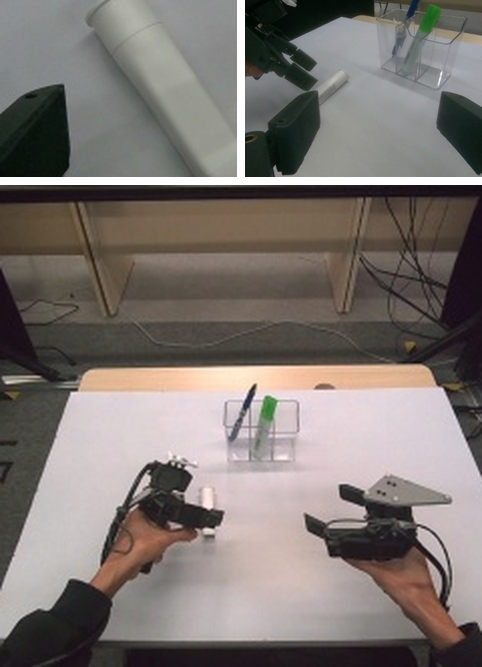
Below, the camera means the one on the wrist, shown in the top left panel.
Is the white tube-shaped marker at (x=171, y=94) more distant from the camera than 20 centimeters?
No
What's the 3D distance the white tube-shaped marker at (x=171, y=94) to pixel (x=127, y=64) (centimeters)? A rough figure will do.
2 centimeters
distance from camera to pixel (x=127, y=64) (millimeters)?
131 millimeters
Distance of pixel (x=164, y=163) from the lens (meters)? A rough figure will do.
0.14 meters
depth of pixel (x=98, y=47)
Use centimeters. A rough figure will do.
15 centimeters
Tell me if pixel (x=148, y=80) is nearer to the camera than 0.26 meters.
Yes
